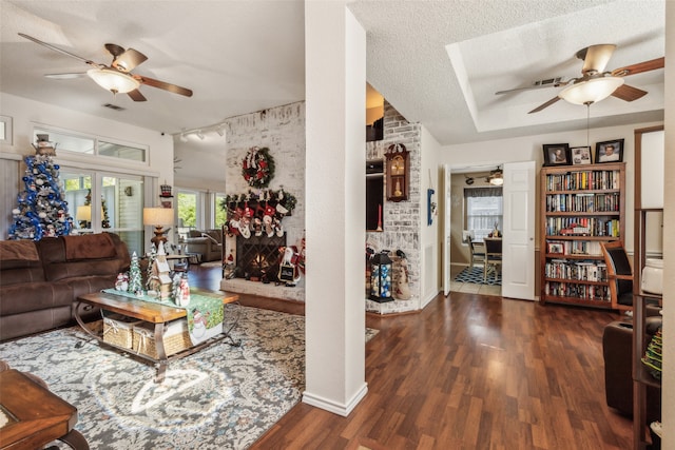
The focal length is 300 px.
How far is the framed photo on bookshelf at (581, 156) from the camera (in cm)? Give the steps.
Edge pixels: (570, 155), (591, 155)
Physical size: about 29.8 cm
Apparent size = 591 - 570 = 21 px
Depth = focal length * physical size / apparent size = 300 * 29.8 / 21 = 425.7 cm
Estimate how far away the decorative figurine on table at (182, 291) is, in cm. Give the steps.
Edge pixels: (183, 272), (183, 307)
Physical size: about 29.6 cm
Apparent size = 307 - 272 = 35 px
Depth = focal length * physical size / apparent size = 300 * 29.6 / 35 = 253.7 cm
